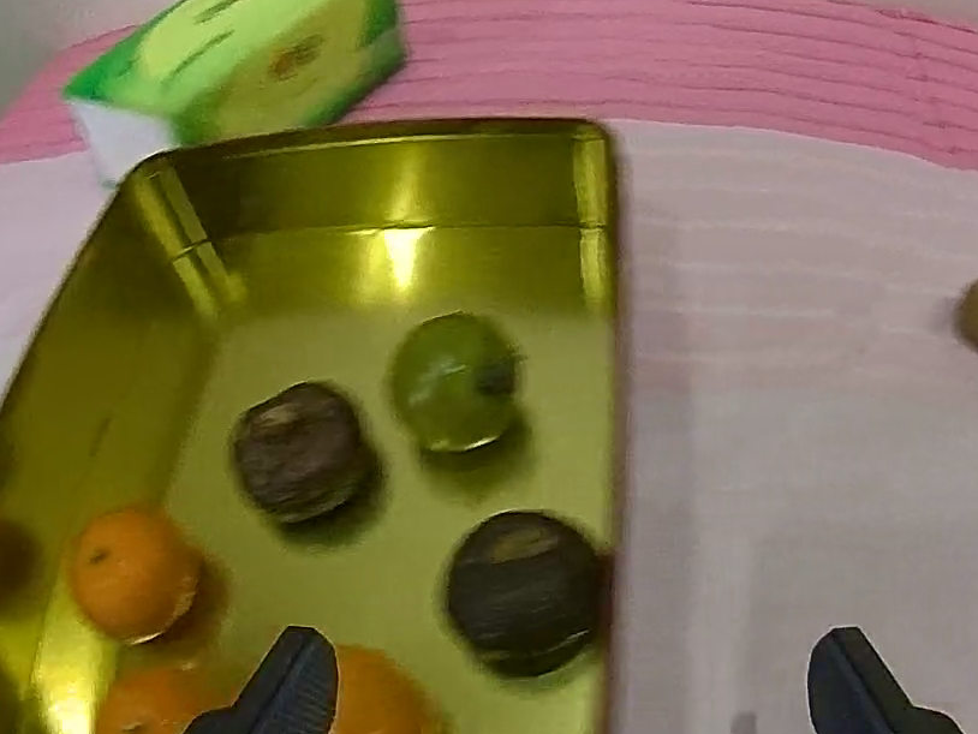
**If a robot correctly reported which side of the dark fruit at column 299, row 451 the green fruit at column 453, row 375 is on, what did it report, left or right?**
Right

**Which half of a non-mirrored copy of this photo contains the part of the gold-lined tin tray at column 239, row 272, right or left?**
Left

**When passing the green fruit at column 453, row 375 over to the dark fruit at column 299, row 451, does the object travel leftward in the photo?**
Yes

